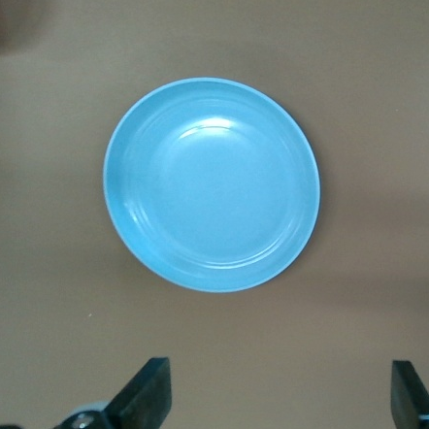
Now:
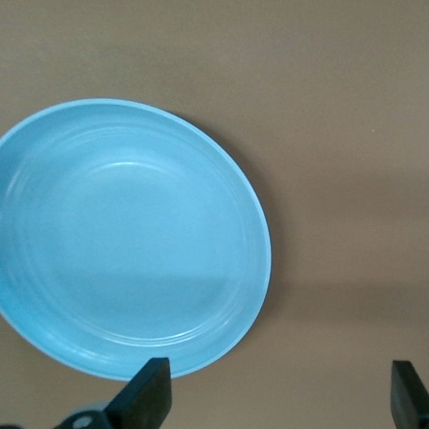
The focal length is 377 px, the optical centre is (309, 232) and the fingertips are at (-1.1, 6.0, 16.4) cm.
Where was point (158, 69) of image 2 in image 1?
[244, 58]
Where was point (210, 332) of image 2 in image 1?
[264, 260]
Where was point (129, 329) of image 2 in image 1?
[203, 255]
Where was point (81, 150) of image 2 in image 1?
[182, 117]
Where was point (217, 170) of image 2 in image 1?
[284, 134]
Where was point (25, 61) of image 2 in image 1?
[149, 50]
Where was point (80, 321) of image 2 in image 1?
[170, 247]
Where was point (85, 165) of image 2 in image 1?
[185, 128]
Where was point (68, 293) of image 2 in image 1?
[163, 225]
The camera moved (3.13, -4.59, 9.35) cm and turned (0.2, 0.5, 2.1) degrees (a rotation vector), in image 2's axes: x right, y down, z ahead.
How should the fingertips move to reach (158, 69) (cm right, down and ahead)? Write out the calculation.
Match in image 1: (244, 58)
Lens distortion: small
With the camera's turn undone = (244, 58) rotated by (-0.2, -0.5, -2.1) degrees = (234, 62)
Parallax in x = 234 − 158 = 76 px
Pixels from centre = 234 − 309 = -75 px
Depth = (focal length × move right − pixels from centre × move ahead) ÷ parallax = (377 × 3.13 − (-75) × 9.35) ÷ 76 = (1180.01 − (-701.25)) ÷ 76 = 1881.26 ÷ 76 = 24.8 cm
Right of the camera ≈ -10.0 cm
Down from the camera ≈ -10.8 cm
Offset = (right, down, depth) − fingertips = (-10.0, -10.8, 24.8) − (-1.1, 6.0, 16.4) = (-8.9, -16.8, 8.4) cm
Between the fingers? no
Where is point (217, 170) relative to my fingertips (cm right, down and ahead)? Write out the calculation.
Match in image 1: (284, 134)
Lens distortion: small
With the camera's turn undone = (284, 134) rotated by (-0.2, -0.5, -2.1) degrees = (277, 136)
Parallax in x = 277 − 217 = 60 px
Pixels from centre = 277 − 309 = -32 px
Depth = (focal length × move right − pixels from centre × move ahead) ÷ parallax = (377 × 3.13 − (-32) × 9.35) ÷ 60 = (1180.01 − (-299.2)) ÷ 60 = 1479.21 ÷ 60 = 24.7 cm
Right of the camera = (x − centre x) × depth ÷ focal length = (217 − 309) × 24.7 ÷ 377 = -6.0 cm
Down from the camera = (y − centre y) × depth ÷ focal length = (170 − 232) × 24.7 ÷ 377 = -4.1 cm
Offset = (right, down, depth) − fingertips = (-6.0, -4.1, 24.7) − (-1.1, 6.0, 16.4) = (-4.9, -10.1, 8.3) cm
Between the fingers? no
